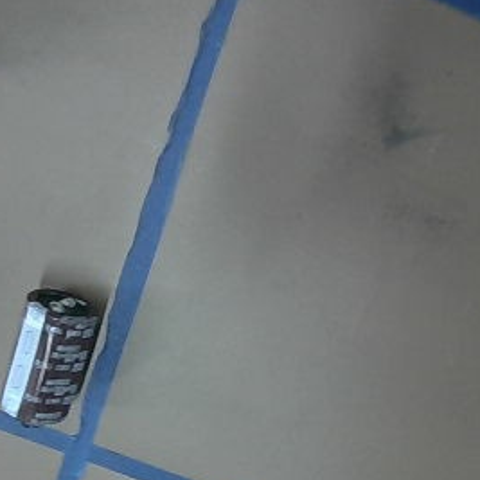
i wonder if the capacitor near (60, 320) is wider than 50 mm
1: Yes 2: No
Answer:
2: No
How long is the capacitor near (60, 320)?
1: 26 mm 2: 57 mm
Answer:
2: 57 mm
